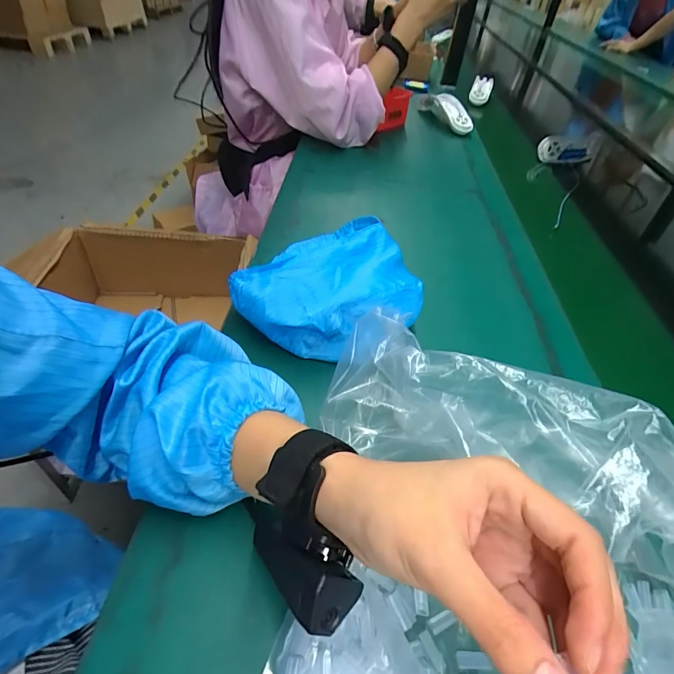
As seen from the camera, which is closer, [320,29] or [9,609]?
[9,609]

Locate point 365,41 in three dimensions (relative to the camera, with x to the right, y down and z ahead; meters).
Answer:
(0.074, -0.760, 1.038)

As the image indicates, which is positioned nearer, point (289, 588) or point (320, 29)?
point (289, 588)

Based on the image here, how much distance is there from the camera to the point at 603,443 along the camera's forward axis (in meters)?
0.235

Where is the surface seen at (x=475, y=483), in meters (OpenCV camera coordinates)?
(0.059, 0.063, 0.173)

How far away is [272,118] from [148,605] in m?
0.888

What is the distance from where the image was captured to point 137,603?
248mm

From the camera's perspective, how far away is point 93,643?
0.232 m

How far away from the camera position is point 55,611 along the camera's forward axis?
33.3cm

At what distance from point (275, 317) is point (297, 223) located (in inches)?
10.07

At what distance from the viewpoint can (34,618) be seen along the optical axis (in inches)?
12.62

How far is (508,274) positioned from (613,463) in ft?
1.544

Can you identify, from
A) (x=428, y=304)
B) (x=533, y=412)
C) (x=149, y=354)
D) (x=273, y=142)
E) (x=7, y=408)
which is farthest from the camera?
(x=273, y=142)

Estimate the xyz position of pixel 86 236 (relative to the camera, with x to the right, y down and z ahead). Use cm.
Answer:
(-45.0, -18.1, 72.4)

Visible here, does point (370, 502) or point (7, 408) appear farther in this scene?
point (7, 408)

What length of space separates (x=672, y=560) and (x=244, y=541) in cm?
28.3

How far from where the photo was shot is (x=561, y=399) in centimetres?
25.9

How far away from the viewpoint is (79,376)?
0.779ft

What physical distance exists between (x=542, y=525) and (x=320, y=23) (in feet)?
2.823

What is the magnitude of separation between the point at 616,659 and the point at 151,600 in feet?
0.803

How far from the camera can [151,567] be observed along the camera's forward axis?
0.261 meters

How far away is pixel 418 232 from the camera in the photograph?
705 millimetres

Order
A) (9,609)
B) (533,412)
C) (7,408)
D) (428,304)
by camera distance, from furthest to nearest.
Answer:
(428,304)
(9,609)
(533,412)
(7,408)
